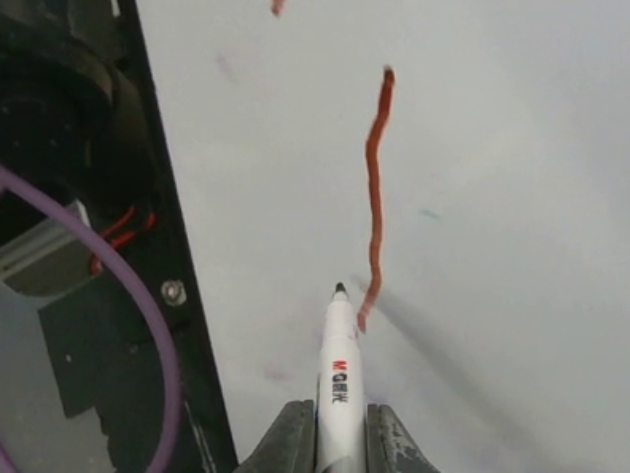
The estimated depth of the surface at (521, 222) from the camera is 0.174 m.
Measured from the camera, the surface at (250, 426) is 0.267 m away.
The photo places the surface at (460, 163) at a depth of 0.175 m.
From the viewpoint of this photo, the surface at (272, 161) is 0.204 m away.
